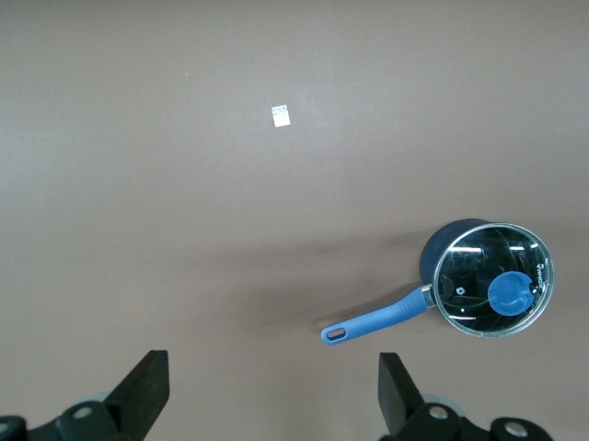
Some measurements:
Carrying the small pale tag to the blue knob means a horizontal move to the right in the frame.
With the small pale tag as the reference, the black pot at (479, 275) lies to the right in the picture.
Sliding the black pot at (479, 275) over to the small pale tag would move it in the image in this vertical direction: up.
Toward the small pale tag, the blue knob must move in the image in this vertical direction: up.
